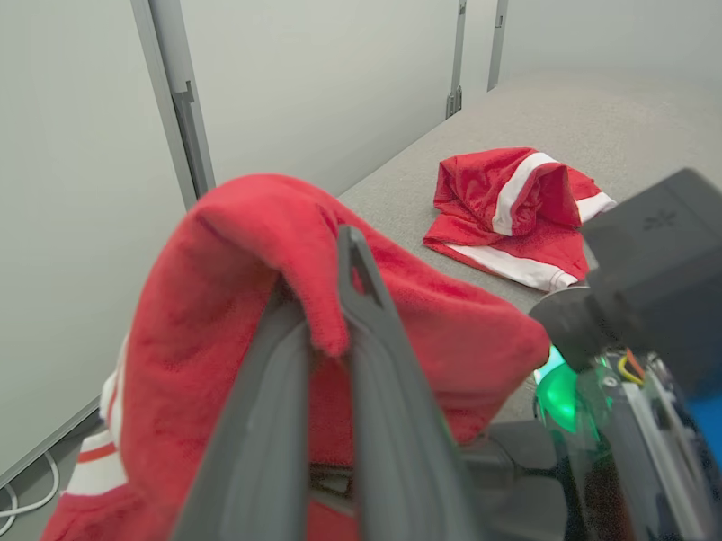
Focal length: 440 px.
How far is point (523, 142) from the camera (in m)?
0.719
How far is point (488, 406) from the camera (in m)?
0.130
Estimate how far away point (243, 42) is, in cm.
75.0
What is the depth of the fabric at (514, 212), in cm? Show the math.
Actual size ~ 13.2 cm
Endpoints: (491, 272), (540, 151)
Size in the image = sqrt((540 - 491)**2 + (272 - 151)**2) = 131 px
Depth = focal length * actual size / size in the image = 440 * 13.2 / 131 = 44.3 cm
